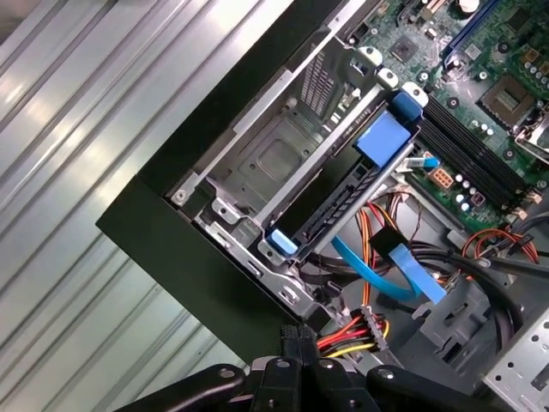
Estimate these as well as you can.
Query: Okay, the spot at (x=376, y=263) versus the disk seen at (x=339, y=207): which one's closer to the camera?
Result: the disk seen at (x=339, y=207)
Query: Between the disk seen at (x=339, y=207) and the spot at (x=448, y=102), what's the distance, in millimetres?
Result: 212 mm
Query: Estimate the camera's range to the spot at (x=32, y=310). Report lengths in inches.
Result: 14 in
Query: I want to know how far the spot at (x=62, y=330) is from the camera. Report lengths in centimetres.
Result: 35 cm
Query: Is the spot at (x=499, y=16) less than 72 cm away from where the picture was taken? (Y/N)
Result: Y
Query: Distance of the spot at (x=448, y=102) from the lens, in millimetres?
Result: 330 mm
